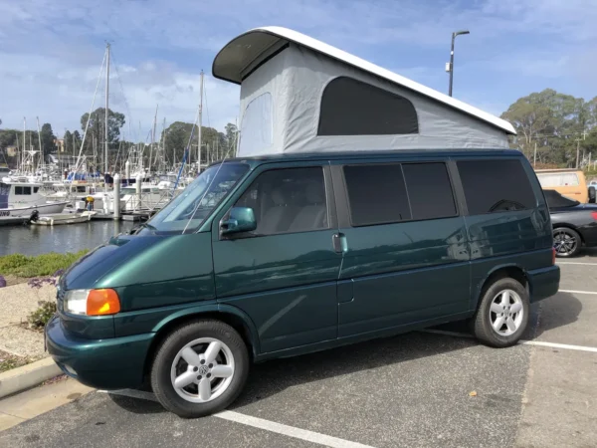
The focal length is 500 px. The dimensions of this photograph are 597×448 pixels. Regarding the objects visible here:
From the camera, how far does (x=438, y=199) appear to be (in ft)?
16.0

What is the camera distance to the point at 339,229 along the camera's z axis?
167 inches

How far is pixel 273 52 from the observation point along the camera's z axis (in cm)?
504

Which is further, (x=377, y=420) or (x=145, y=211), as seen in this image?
(x=145, y=211)

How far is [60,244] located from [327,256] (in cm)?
2506

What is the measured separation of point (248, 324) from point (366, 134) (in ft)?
7.39

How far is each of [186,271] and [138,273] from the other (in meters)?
0.33

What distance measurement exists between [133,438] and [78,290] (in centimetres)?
111

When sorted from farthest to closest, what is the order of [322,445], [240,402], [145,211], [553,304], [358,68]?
1. [145,211]
2. [553,304]
3. [358,68]
4. [240,402]
5. [322,445]

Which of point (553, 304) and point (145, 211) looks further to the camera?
point (145, 211)

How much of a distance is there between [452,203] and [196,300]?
8.82 ft

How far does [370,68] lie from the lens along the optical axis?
16.0 feet

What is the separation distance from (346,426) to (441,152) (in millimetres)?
2843

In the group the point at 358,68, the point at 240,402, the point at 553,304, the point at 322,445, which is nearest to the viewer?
the point at 322,445

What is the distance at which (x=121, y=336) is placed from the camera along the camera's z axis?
350 cm

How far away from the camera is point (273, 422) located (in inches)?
146

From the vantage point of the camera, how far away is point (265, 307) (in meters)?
3.89

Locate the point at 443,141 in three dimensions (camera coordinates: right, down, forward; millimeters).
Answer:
(1527, -866, 5297)

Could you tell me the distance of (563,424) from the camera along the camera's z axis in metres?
3.60

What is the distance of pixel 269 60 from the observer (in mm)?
5168

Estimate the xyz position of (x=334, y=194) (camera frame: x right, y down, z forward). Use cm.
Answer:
(31, -25, 434)

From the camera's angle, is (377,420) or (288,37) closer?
(377,420)

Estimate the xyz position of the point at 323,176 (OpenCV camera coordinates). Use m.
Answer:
(0.22, -0.41, 4.36)
